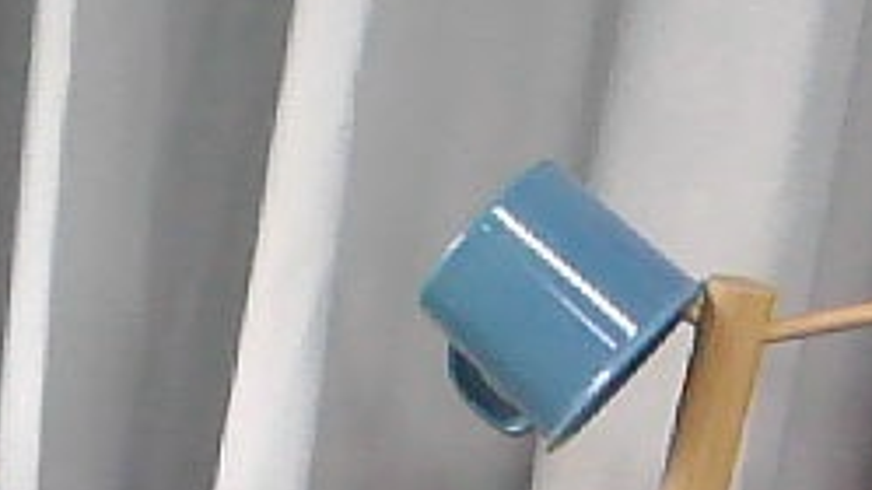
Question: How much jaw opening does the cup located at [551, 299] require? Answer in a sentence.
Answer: I'd say 0.071 m.

